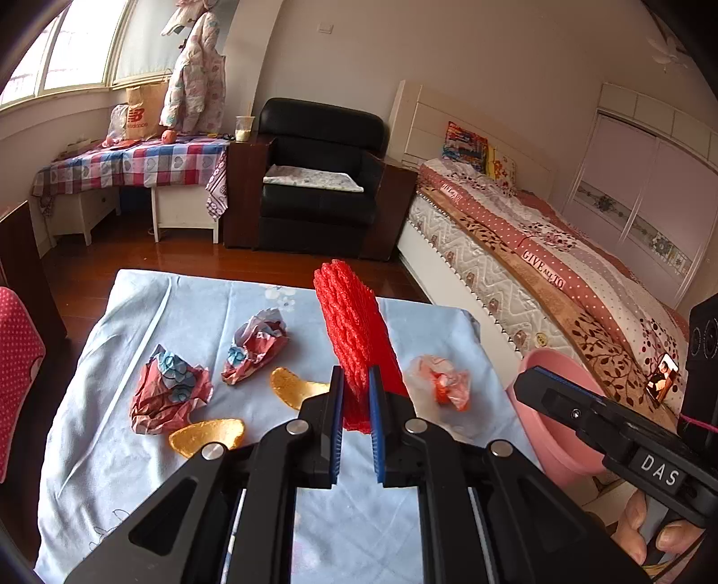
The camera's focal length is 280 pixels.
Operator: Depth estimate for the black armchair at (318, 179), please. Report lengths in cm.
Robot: 125.6 cm
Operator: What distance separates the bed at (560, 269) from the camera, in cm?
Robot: 65.0 cm
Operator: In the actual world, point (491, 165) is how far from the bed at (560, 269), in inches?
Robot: 59.4 in
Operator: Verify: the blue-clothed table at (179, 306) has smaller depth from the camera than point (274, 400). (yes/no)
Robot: no
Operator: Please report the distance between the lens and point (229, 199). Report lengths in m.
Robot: 1.116 m
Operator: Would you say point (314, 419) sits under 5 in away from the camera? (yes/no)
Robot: yes
